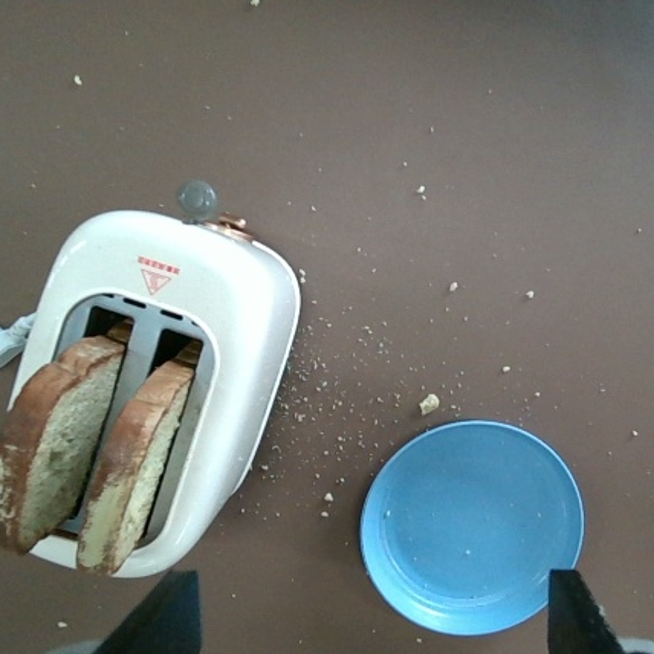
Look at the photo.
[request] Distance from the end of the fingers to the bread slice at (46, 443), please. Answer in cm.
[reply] 20.6
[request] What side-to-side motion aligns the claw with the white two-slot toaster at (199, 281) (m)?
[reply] 0.112 left
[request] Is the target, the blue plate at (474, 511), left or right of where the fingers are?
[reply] right
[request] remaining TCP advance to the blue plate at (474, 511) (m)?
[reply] 0.362
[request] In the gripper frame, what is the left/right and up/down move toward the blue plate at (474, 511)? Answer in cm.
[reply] 6.5 right, 10.8 down
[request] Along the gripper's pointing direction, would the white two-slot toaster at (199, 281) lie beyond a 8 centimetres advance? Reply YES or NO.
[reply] YES
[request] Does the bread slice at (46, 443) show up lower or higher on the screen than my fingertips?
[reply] higher
